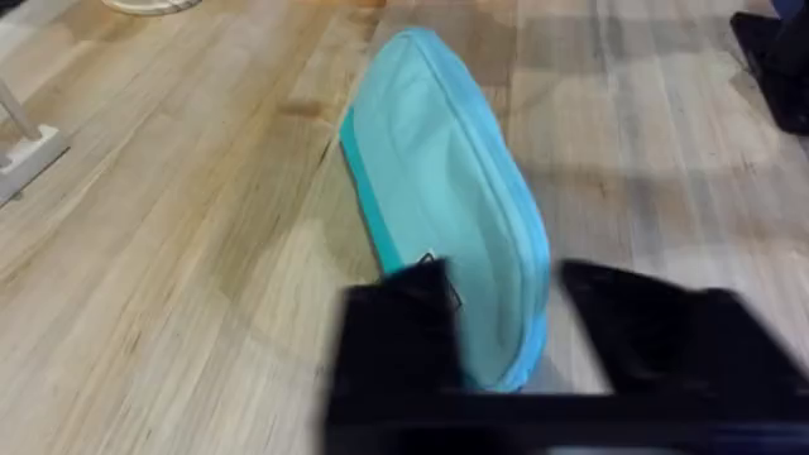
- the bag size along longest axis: 20.5 cm
